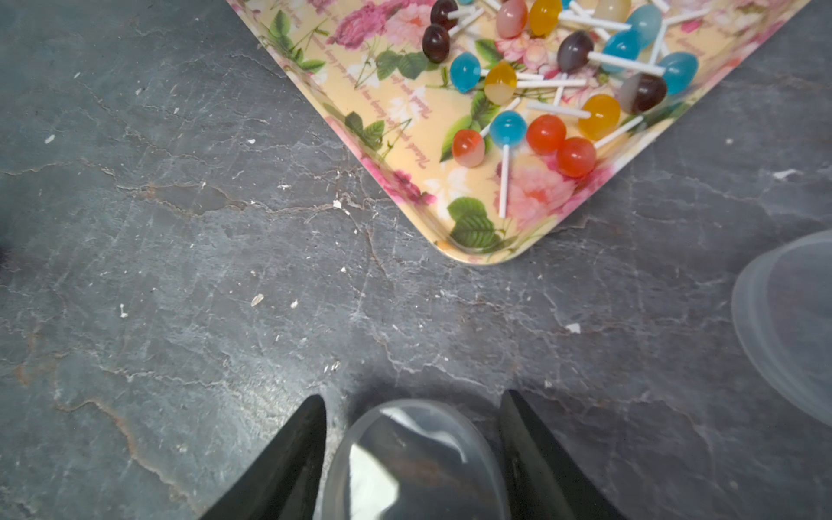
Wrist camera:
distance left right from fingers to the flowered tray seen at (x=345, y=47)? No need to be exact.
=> From here, 4 cm to the left.
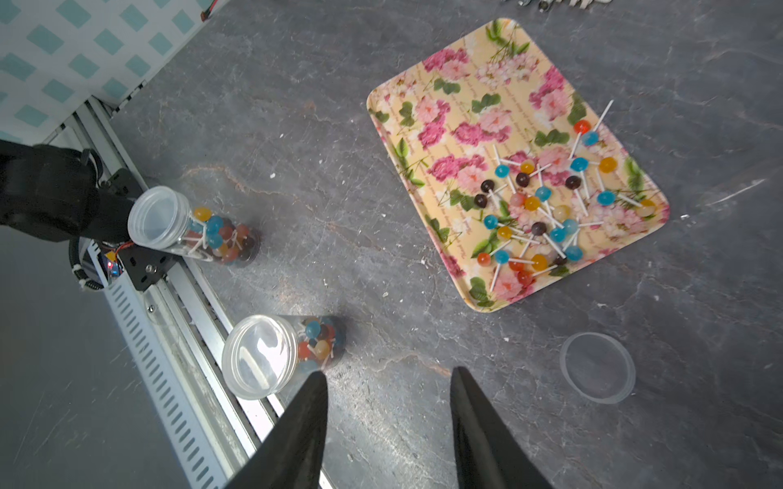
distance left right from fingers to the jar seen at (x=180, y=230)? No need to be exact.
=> From here, 19 cm to the left.
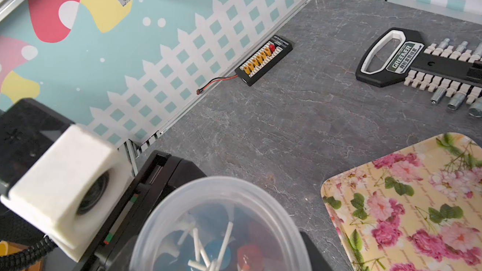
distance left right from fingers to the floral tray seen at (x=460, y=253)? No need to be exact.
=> From here, 30 cm to the right.
